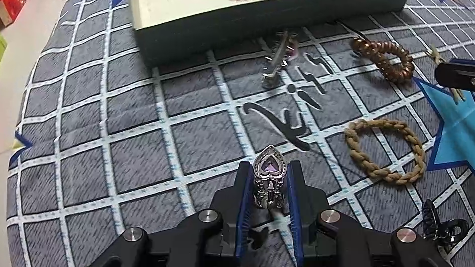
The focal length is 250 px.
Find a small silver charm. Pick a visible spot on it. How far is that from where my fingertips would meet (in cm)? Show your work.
Where the fingertips would meet: at (270, 170), depth: about 13.1 cm
Small silver charm: at (268, 166), depth: about 13.1 cm
Forward = object depth - fingertip depth = 13.1 - 13.1 = 0.0 cm
Right of the fingertips: about -0.1 cm
Down from the fingertips: about -0.2 cm
Total distance = sqrt(forward^2 + right^2 + down^2) = sqrt(0.0^2 + (-0.1)^2 + (-0.2)^2) = 0.2 cm
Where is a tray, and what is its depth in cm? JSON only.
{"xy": [173, 23], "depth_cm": 14.7}
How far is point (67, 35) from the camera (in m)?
0.181
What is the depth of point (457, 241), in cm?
9.9
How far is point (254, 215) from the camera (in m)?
0.121
